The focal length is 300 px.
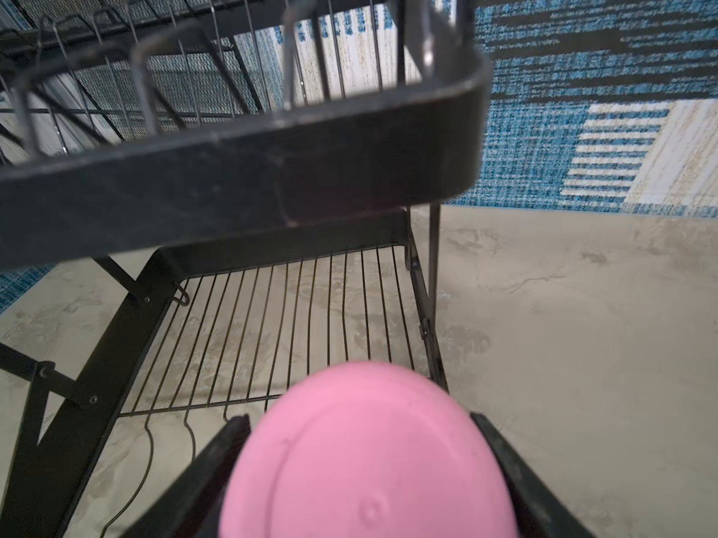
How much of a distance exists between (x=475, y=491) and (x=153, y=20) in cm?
28.0

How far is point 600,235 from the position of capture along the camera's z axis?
33.5cm

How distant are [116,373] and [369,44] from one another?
402mm

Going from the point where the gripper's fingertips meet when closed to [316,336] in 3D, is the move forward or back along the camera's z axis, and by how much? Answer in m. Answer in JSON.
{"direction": "forward", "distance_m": 0.208}

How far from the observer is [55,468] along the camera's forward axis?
8.45 inches

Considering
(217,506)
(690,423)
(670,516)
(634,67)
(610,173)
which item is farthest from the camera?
(610,173)

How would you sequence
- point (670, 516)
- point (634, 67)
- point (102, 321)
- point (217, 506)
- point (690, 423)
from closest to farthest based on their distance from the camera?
point (217, 506), point (670, 516), point (690, 423), point (634, 67), point (102, 321)

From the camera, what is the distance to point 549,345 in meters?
0.268

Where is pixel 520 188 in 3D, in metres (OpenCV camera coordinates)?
(0.211, -0.099, 0.398)

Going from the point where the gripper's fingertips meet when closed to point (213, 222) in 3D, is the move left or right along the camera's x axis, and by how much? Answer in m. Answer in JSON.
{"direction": "left", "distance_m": 0.024}

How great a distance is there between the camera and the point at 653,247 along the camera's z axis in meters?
0.315

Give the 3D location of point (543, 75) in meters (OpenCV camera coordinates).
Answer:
(0.190, -0.188, 0.312)

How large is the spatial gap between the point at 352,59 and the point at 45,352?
1.612 ft

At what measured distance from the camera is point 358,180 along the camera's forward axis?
0.163 ft

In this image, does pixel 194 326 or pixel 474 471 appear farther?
pixel 194 326

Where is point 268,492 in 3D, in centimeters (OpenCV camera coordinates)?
(-1.8, 4.2, 6.0)

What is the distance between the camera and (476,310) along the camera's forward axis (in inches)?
11.88

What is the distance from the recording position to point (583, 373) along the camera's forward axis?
0.819 ft

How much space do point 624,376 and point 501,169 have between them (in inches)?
9.80

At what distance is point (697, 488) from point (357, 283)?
11.34 inches

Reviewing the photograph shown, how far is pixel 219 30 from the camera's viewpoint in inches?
7.75

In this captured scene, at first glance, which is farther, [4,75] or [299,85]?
[299,85]

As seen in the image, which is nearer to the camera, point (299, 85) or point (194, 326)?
point (194, 326)

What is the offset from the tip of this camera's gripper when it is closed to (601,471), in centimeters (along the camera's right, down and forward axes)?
(16.7, 8.0, 11.4)

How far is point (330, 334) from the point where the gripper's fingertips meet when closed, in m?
0.211

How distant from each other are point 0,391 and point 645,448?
61.3 cm

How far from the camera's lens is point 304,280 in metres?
0.358
